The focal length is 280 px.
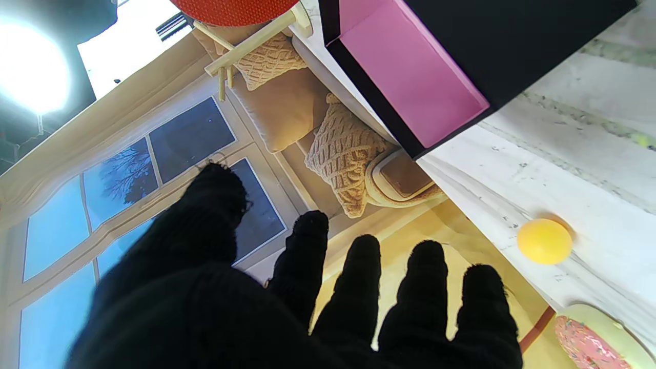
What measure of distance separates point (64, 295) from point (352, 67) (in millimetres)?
844

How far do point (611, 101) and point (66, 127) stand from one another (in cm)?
121.1

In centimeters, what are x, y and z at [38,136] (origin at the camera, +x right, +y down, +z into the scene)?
(-298.7, -52.7, 285.2)

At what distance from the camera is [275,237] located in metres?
0.57

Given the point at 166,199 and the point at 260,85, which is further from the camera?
the point at 260,85

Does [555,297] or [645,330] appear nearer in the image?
[645,330]

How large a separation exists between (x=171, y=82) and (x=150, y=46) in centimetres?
274.2

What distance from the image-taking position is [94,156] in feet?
2.75

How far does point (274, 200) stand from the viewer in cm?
60.9

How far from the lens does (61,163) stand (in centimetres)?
88.3

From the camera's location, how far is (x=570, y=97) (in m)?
0.16

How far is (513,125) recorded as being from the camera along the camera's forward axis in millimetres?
217

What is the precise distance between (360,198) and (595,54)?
1.460ft

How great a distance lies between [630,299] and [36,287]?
3.597 feet

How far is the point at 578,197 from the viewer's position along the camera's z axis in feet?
0.68

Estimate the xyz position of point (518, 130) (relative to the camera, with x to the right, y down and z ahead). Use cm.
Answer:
(14.9, -4.4, 21.6)

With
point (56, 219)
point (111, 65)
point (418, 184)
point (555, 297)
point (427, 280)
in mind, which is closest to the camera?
point (427, 280)

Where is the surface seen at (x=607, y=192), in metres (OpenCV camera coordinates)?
(0.185, 0.004, 0.181)

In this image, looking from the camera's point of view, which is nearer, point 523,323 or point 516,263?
point 516,263

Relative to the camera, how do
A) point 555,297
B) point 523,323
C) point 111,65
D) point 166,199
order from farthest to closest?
point 111,65, point 166,199, point 523,323, point 555,297

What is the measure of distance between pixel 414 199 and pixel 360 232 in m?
0.12

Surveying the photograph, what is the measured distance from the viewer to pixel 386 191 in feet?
1.85

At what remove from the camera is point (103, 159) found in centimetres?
81.5
